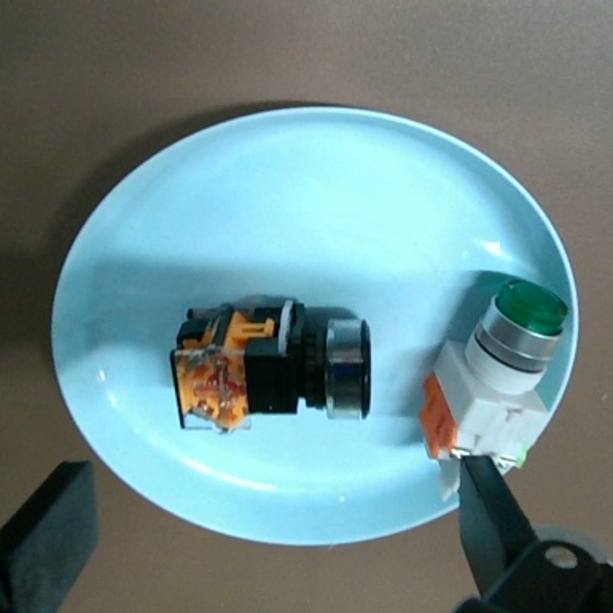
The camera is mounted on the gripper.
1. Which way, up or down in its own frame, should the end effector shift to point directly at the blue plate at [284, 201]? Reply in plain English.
In the tool frame, pointing straight at the blue plate at [284, 201] requires the gripper to move up.
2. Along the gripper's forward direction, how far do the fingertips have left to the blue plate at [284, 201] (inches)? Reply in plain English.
The along-axis distance from the fingertips to the blue plate at [284, 201] works out to 2.1 in.
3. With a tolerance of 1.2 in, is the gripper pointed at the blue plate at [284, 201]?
no
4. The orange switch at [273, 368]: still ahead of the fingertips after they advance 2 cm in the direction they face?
yes
